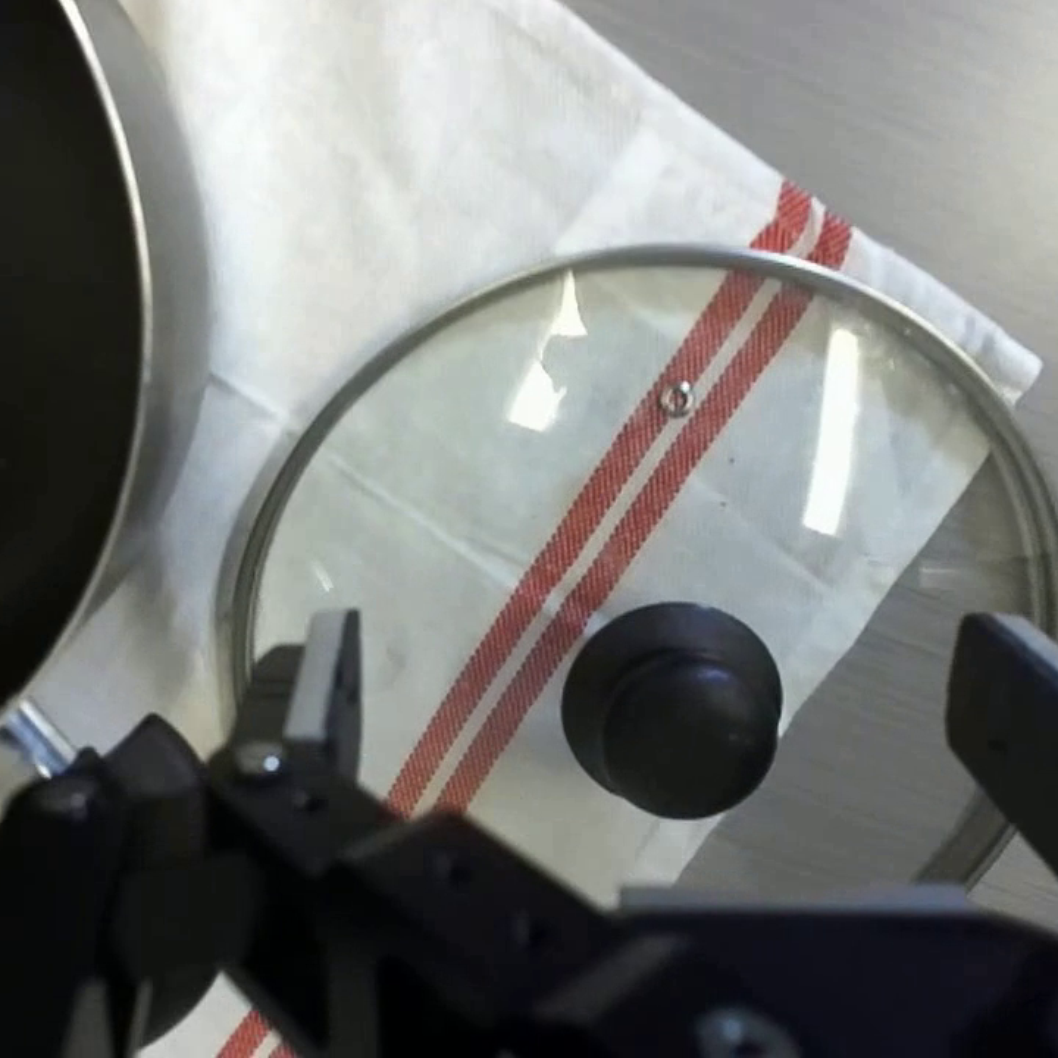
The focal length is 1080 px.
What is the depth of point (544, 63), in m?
0.293
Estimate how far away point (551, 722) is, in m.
0.333
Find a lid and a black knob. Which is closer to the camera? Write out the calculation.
Lid: at (664, 497), depth ~ 31.6 cm
Black knob: at (672, 685), depth ~ 27.6 cm
Depths: 27.6 < 31.6
Closer: black knob
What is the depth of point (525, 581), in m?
0.322
